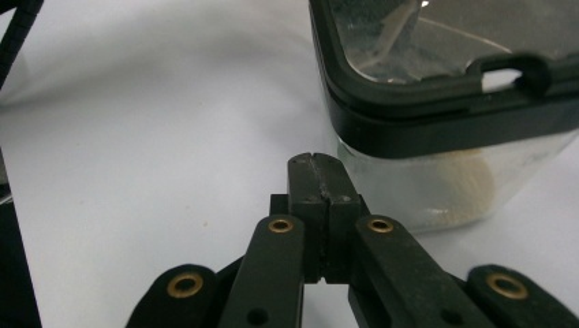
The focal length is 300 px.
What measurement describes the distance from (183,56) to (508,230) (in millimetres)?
240

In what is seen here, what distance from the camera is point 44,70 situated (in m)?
0.262

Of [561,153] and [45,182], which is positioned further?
[45,182]

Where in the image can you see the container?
[443,115]

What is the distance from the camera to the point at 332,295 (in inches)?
4.91

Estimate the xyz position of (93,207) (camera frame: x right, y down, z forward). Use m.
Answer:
(-0.114, 0.025, 0.172)

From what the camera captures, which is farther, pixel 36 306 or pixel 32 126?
pixel 32 126

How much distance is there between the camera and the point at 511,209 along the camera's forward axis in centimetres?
13.1

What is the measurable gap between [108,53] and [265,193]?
210mm

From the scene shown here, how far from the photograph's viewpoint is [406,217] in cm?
13.7

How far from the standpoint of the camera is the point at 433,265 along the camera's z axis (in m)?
0.058

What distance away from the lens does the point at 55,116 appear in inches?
8.82

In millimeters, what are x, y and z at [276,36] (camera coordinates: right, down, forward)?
(-10, -100, 232)

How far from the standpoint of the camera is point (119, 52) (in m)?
0.257

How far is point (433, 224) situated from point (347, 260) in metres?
0.074

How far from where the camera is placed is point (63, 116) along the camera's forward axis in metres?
0.222

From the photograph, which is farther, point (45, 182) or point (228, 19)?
point (228, 19)

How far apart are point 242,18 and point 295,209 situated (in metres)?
0.226
